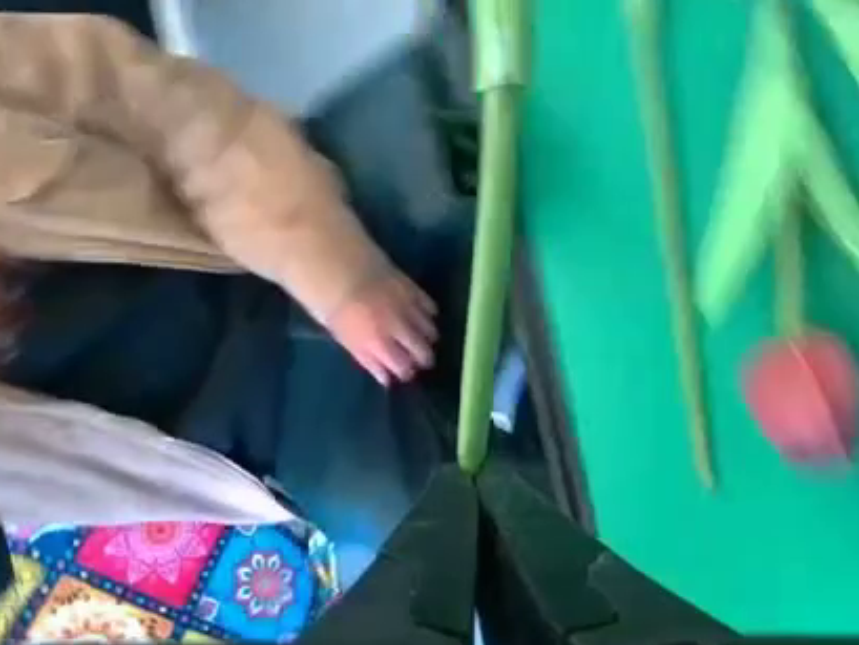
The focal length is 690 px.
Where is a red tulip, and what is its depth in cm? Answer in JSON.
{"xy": [803, 379], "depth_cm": 22.5}
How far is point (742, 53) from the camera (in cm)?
24.7
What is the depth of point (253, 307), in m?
0.573
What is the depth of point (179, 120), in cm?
51.9
